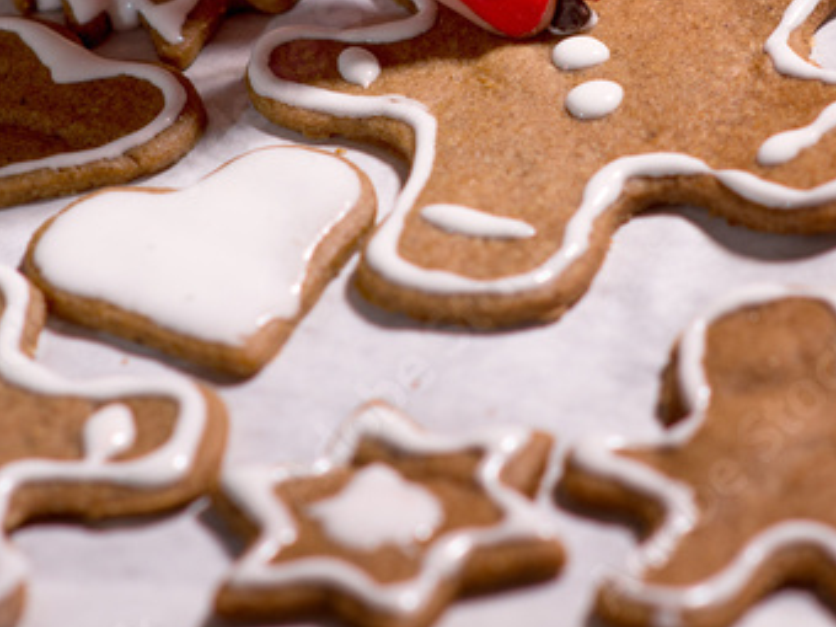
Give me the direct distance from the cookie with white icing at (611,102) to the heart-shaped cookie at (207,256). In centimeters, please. About 8.1 centimeters.
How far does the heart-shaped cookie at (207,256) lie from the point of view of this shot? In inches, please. Looks like 22.4 inches.
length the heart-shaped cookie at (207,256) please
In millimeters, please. Approximately 62 millimeters.
